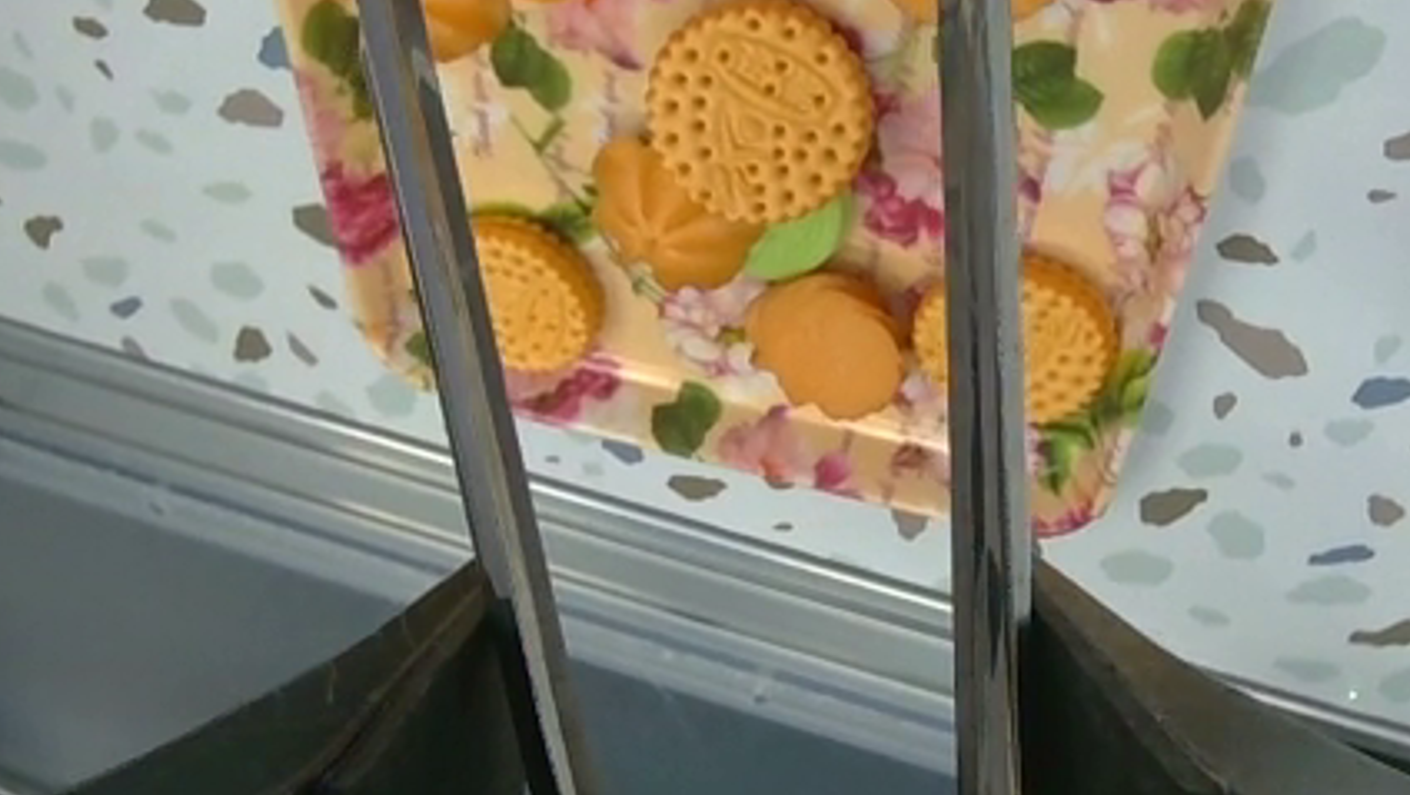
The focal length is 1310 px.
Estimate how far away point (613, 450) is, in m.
0.403
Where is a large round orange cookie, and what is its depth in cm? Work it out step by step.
Location: (763, 114)
Edges: (695, 17), (826, 201)
Size in pixels = √((826 - 695)² + (201 - 17)²) = 226 px
Physical size ≈ 4.7 cm
Distance = focal length × physical size / size in pixels = 1310 × 4.7 / 226 = 27.2 cm
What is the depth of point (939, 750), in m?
0.452
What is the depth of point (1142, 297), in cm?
29.6
